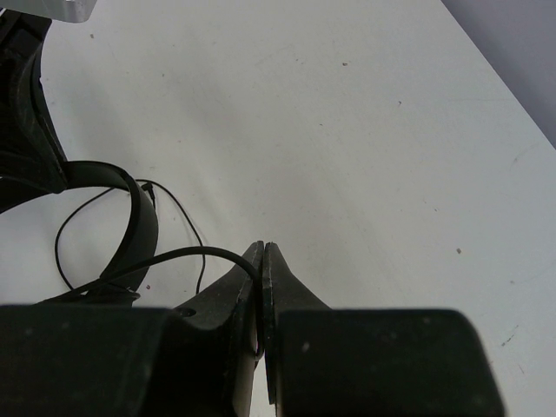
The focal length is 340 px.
Are the camera and pixel [414, 34] more than 300 mm apart? Write 1 for yes and 0 for no. Answer: 1
Determine whether pixel [207, 104] is located at a distance greater than 700 mm from the camera. Write 1 for yes and 0 for no. Answer: 0
Pixel [36, 205] is how far from the camera? Use a full sentence. Answer: Looking through the camera, pixel [36, 205] is about 364 mm away.
what is distance of pixel [345, 78] to the camera
Use a full sentence. Answer: Pixel [345, 78] appears at a camera distance of 456 mm.
Distance between pixel [513, 74] and pixel [158, 26] please
Use a full sentence. Answer: The 3D distance between pixel [513, 74] and pixel [158, 26] comes to 497 mm.
